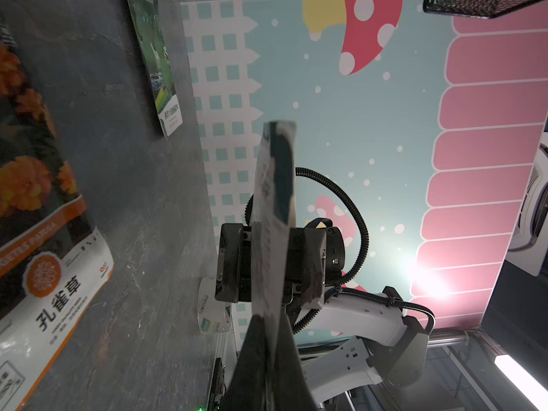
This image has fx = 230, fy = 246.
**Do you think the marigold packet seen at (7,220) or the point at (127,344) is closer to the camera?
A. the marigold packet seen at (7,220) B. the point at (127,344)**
A

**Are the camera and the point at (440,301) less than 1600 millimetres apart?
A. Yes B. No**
A

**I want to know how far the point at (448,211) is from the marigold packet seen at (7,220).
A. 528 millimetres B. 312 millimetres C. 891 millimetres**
C

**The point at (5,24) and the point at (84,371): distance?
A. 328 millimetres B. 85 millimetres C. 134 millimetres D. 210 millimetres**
D

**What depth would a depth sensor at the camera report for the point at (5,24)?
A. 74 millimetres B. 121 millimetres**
B

